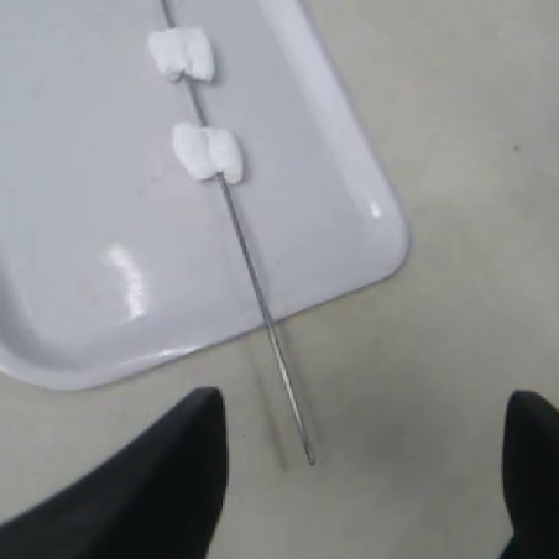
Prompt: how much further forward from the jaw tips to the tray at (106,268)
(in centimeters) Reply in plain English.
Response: Along the tool axis, the tray at (106,268) sits beyond the tool tip by 11.1 centimeters.

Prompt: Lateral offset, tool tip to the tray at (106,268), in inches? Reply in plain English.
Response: The sideways correction needed to align the end effector with the tray at (106,268) is 3.8 inches to the left.

